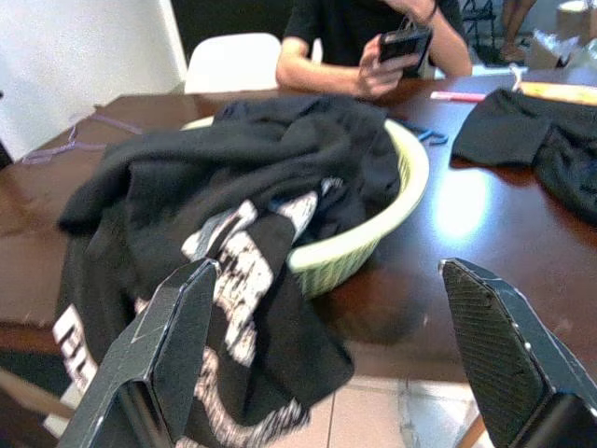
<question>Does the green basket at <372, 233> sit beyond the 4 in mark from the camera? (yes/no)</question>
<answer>yes</answer>
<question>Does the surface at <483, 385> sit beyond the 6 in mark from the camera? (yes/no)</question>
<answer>no</answer>
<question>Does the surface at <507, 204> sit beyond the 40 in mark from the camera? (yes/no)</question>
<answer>no</answer>
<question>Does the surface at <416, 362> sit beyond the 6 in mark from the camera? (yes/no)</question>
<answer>yes</answer>
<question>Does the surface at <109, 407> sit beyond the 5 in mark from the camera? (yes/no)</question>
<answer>no</answer>
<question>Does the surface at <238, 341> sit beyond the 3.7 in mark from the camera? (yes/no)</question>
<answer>yes</answer>
